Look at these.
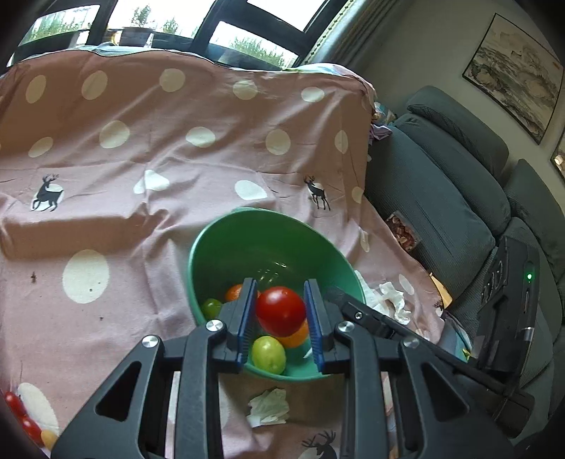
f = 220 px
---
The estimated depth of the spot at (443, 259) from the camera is 53 centimeters.
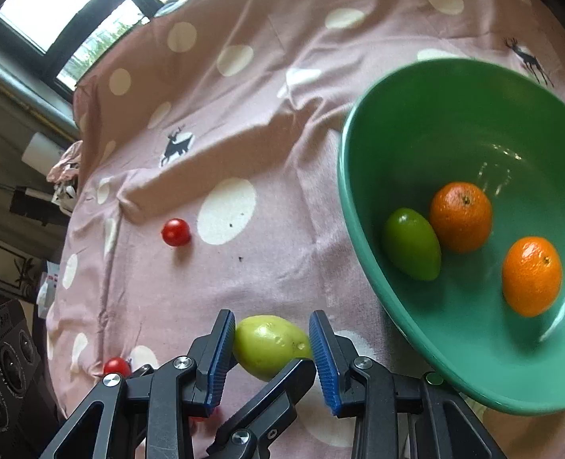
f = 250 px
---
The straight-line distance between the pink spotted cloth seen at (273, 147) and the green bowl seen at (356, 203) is 14 centimeters.
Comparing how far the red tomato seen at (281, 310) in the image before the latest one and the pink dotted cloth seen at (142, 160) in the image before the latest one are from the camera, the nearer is the red tomato.
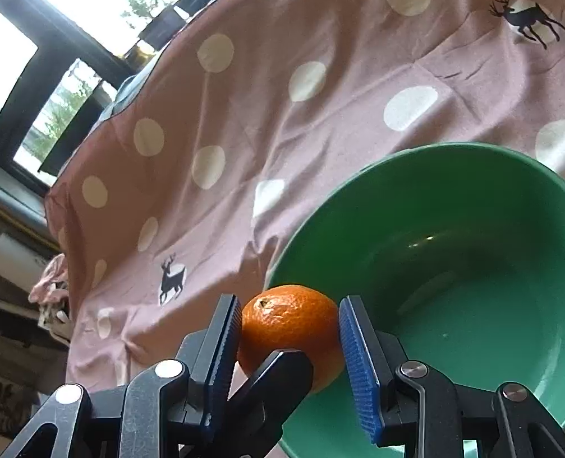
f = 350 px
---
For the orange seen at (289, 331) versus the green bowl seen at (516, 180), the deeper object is the green bowl.
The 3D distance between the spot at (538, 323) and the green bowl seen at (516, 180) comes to 9 centimeters.
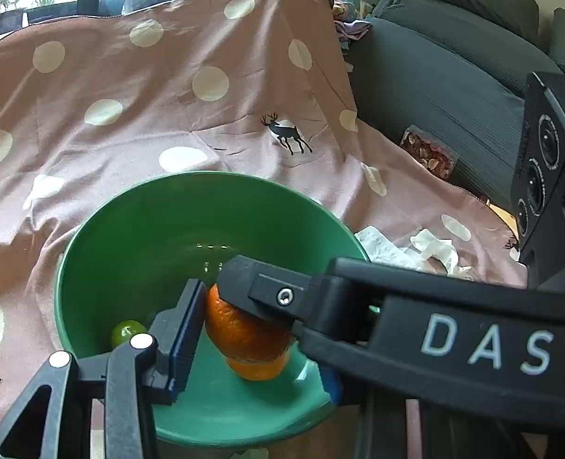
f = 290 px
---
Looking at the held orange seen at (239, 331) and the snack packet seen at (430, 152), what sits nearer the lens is the held orange.
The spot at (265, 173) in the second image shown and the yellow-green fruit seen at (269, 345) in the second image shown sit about 16 centimeters from each other.
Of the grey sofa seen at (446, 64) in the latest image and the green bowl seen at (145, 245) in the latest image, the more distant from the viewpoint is the grey sofa.
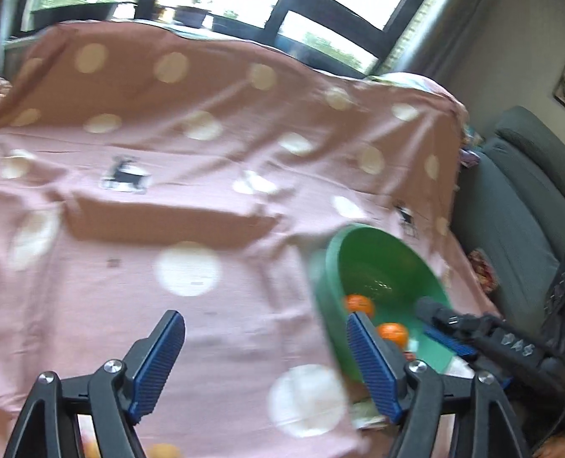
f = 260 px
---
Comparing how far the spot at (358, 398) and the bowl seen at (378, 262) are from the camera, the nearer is the spot at (358, 398).
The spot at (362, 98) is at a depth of 59 centimeters.
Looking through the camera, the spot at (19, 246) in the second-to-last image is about 18 centimeters away.
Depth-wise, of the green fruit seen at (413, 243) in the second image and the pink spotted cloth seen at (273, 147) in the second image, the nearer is the green fruit.
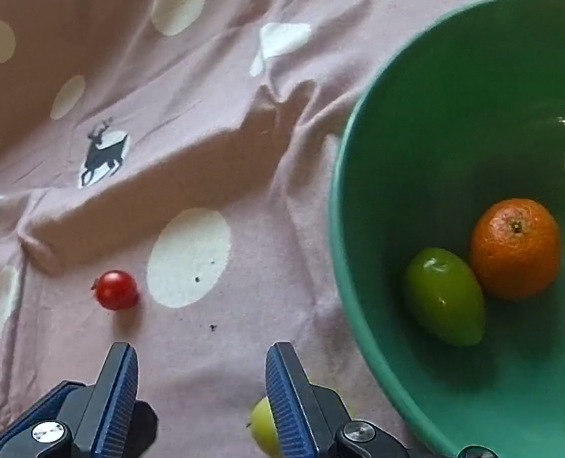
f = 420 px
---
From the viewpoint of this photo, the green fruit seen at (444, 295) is 16 centimeters away.
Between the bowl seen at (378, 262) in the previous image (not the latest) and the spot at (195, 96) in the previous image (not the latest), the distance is 45 centimeters.
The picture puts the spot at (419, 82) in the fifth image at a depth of 64 centimeters.
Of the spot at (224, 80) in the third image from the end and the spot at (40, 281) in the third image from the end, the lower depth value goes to the spot at (40, 281) in the third image from the end.
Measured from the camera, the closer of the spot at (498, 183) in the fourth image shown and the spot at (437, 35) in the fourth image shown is the spot at (498, 183) in the fourth image shown.
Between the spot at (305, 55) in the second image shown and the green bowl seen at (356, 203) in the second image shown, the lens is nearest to the green bowl seen at (356, 203) in the second image shown.
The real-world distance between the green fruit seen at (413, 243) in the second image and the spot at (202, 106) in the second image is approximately 37 centimeters.
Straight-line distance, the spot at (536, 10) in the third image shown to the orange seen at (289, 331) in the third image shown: 43 centimeters.
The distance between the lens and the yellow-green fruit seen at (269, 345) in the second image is 10 centimeters.
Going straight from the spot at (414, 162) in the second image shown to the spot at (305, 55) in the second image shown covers 25 centimeters.
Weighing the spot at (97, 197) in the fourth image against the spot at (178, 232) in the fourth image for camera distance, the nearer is the spot at (178, 232) in the fourth image.
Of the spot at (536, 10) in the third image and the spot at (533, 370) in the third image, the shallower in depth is the spot at (533, 370) in the third image.
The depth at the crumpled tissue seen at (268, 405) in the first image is 16 centimeters.
